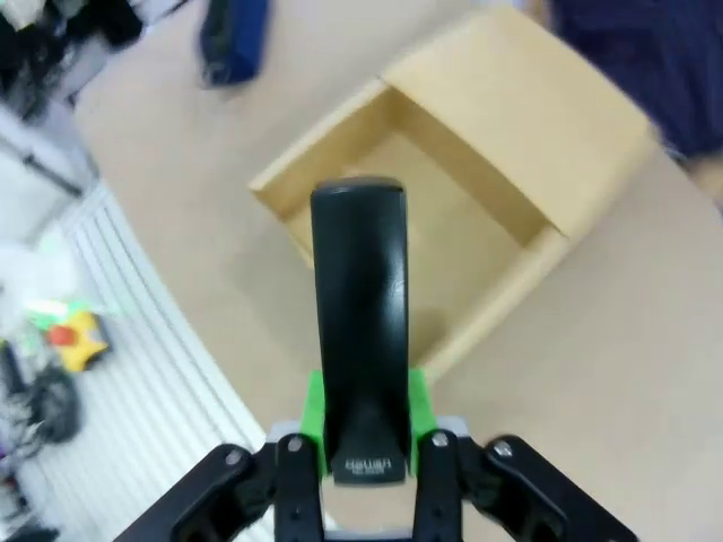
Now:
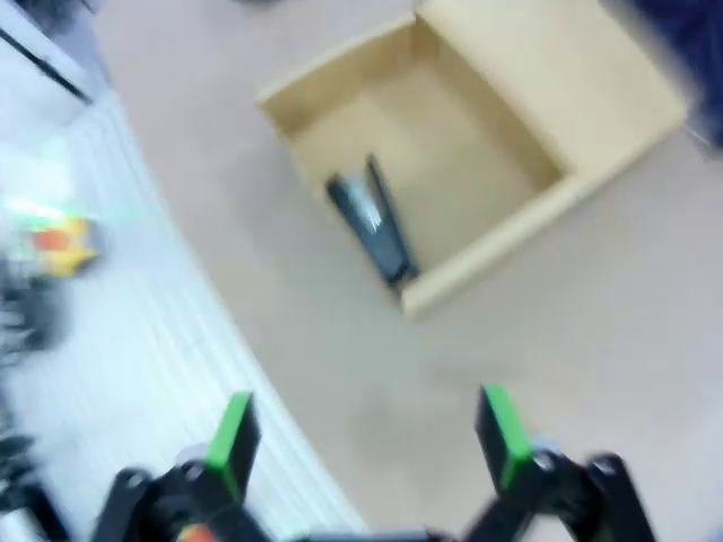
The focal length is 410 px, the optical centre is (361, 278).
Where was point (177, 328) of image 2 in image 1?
[193, 414]
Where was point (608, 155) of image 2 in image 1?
[589, 196]
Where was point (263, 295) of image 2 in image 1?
[278, 376]
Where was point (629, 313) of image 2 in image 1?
[631, 341]
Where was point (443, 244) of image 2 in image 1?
[444, 306]
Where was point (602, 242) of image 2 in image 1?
[595, 278]
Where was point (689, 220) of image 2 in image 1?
[675, 240]
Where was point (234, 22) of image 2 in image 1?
[217, 109]
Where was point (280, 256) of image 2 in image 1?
[290, 337]
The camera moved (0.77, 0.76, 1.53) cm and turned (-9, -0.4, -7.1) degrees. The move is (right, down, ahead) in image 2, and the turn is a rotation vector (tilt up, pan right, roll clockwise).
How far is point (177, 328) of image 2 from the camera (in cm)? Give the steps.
In image 1: (193, 414)
Lens distortion: too large to triangulate
Depth ~ 54.4 cm
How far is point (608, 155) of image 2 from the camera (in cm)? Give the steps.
In image 1: (589, 196)
Lens distortion: too large to triangulate
Depth ~ 30.1 cm
